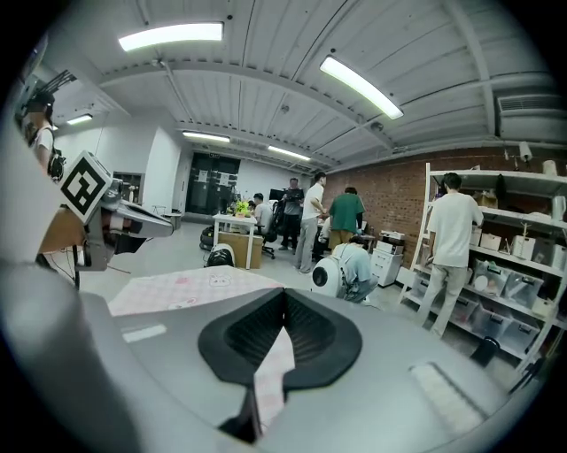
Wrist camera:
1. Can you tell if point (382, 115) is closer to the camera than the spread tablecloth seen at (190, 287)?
no
